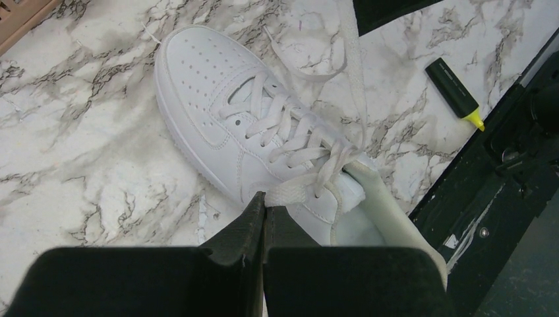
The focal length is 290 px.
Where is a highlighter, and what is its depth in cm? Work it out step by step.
Location: (454, 93)
Opposite edges: (430, 63), (483, 130)
Span in pixels = sqrt((483 - 430)**2 + (130 - 63)**2) = 85 px
Real span ~ 10.1 cm
Depth = focal length * real span / span in pixels = 290 * 10.1 / 85 = 34.5 cm
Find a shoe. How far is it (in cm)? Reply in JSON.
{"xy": [218, 93], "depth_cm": 21.2}
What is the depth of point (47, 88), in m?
0.243
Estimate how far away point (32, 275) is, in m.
0.032
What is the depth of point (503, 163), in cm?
34.3
